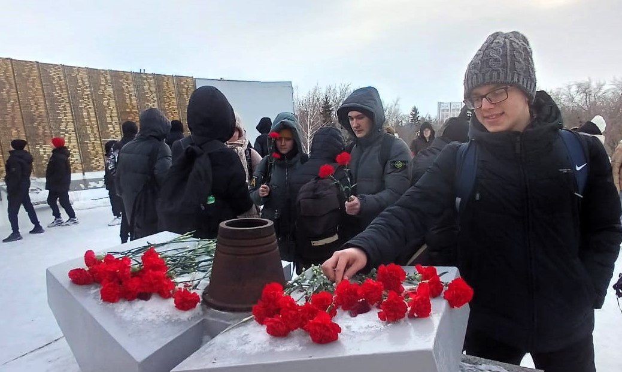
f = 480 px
spatial distance the eyeglasses at pixel (489, 97) to the red carnation at pixel (322, 328): 0.80 m
the eyeglasses z-depth: 1.33 m
farther of the black backpack at pixel (191, 194) and the spot at pixel (475, 180): The black backpack at pixel (191, 194)
the jacket zipper at pixel (528, 245) farther than the red carnation at pixel (322, 328) by: 0.31 m
sensor-to-spot at pixel (593, 263) distance: 1.31 m
depth to the spot at pixel (610, 207): 1.30 m
